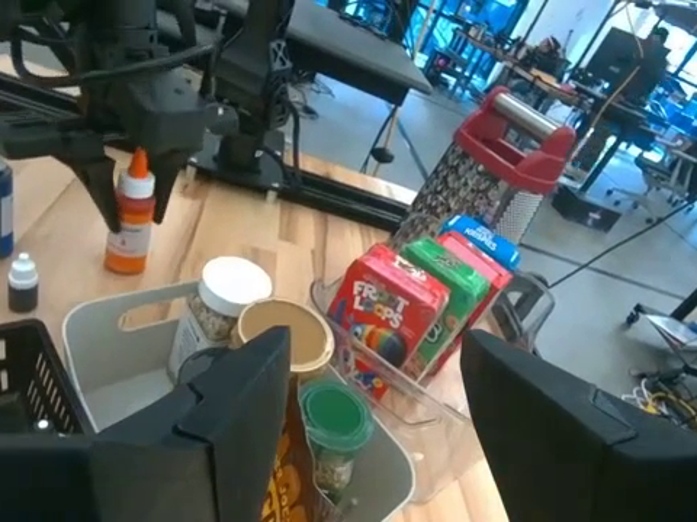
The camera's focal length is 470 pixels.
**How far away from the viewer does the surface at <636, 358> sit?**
about 251 cm

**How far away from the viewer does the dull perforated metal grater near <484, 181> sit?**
about 50 cm

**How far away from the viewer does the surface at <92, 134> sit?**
about 33 cm

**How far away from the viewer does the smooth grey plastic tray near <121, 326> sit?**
about 30 cm

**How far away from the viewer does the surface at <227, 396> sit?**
about 7 cm

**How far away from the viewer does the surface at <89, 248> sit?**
about 43 cm

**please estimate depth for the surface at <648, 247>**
about 426 cm

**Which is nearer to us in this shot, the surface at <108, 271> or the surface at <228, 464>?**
the surface at <228, 464>

